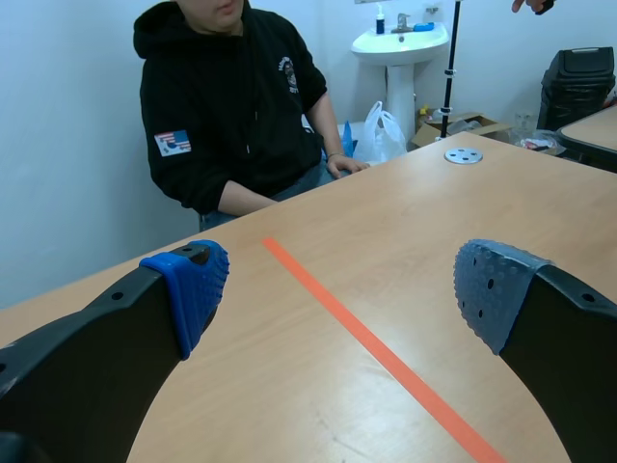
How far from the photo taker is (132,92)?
0.919 metres

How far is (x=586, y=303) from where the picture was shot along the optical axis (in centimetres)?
8.1

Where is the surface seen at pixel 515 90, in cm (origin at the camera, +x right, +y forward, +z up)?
(137.0, 252.6, 100.1)

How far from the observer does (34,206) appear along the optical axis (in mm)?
840

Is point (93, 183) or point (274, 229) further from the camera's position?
point (93, 183)

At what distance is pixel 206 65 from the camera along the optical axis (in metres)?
0.813

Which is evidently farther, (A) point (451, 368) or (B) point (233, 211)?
(B) point (233, 211)

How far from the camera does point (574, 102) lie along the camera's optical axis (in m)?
2.273

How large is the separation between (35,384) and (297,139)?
101.3 centimetres

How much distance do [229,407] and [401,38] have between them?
2563mm

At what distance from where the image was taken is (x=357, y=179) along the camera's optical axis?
768mm

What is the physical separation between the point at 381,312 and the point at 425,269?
0.102 meters

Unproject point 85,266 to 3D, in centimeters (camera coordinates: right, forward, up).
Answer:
(-58.3, 96.8, -7.2)

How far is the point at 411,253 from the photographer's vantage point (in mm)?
554

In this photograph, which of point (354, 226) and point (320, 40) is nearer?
point (354, 226)

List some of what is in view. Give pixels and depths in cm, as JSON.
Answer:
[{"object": "worktop", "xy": [290, 387], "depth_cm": 39.2}, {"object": "washbasin", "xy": [400, 43], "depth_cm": 235.1}]

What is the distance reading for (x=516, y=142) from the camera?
93.49 inches

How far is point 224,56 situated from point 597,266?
788 millimetres
